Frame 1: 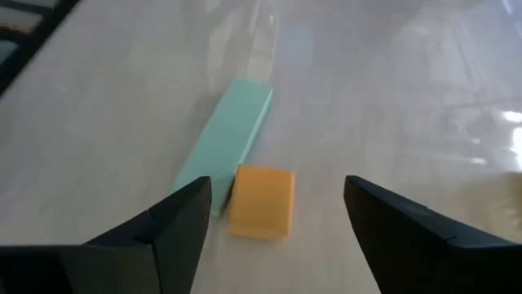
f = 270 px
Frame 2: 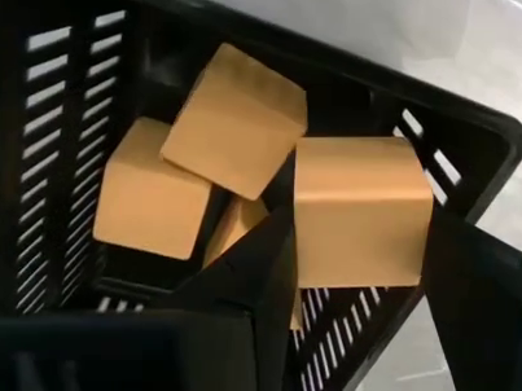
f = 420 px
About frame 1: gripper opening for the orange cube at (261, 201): 1.1 inches
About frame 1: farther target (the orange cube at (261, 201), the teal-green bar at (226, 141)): The teal-green bar
